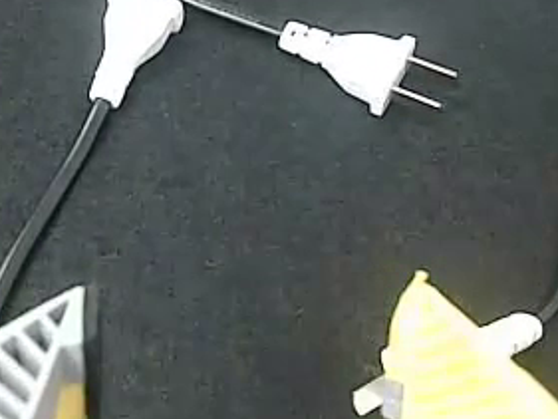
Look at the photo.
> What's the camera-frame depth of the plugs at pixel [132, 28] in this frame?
The camera is 0.266 m from the plugs at pixel [132, 28].
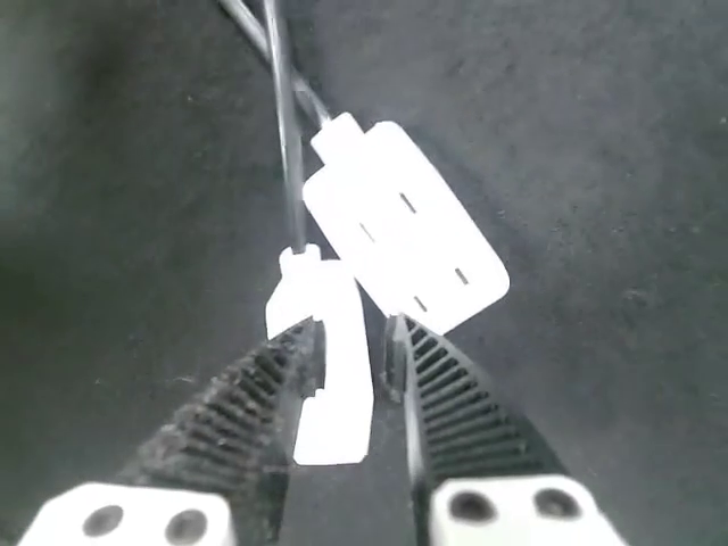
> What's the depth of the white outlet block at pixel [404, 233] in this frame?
The camera is 0.136 m from the white outlet block at pixel [404, 233].
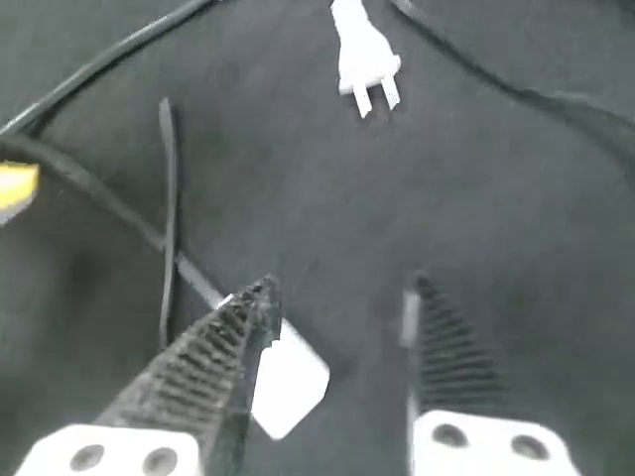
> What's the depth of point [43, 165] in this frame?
The camera is 0.198 m from point [43, 165].
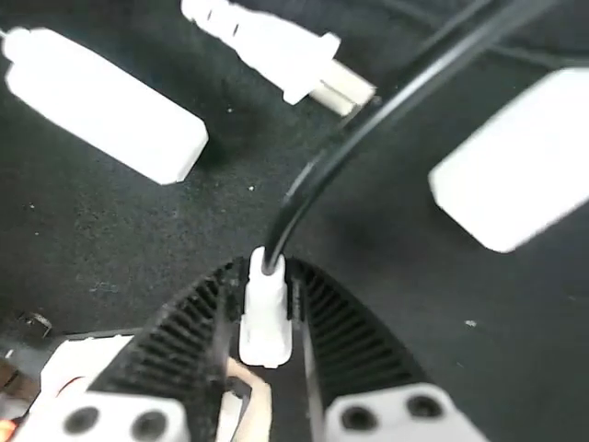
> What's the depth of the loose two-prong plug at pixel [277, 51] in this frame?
The camera is 0.121 m from the loose two-prong plug at pixel [277, 51].
